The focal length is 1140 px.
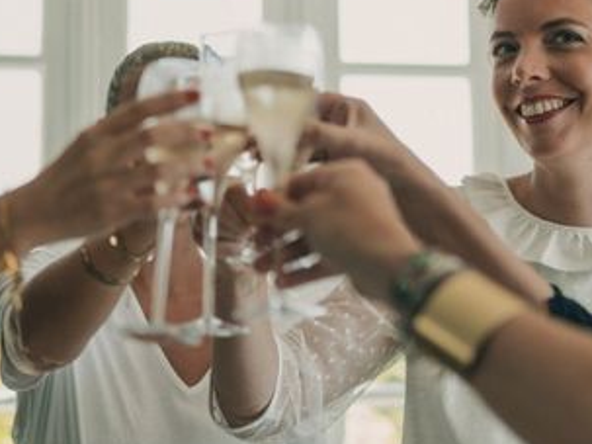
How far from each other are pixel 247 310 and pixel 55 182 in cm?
22

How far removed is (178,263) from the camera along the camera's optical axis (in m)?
1.76

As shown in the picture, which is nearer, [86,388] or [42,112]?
[86,388]

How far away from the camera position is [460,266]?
80cm

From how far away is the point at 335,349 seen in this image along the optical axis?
4.90ft

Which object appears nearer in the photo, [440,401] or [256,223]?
[256,223]

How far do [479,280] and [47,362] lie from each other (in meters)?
0.69

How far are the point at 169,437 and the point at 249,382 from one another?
361 millimetres

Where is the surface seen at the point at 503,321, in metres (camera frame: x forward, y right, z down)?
(0.75, 0.14, 0.07)

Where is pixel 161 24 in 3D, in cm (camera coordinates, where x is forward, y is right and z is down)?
(267, -32, -46)

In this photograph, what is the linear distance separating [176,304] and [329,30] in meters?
1.19

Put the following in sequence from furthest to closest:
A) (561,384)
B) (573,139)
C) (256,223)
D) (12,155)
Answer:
(12,155) → (573,139) → (256,223) → (561,384)

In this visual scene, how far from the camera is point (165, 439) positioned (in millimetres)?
1660

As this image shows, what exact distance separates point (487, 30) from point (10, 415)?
1.43 meters

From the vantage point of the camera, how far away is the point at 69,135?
8.64 feet

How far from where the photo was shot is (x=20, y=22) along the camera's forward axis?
265cm

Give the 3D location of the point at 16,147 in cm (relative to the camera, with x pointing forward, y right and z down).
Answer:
(262, -64, -17)

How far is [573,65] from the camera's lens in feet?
5.39

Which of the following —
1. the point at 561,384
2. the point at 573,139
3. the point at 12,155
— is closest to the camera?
the point at 561,384

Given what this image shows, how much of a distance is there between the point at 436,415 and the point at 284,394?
20 centimetres

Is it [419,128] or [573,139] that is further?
[419,128]

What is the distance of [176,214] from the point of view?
3.13 ft

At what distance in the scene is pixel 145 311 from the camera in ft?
5.55
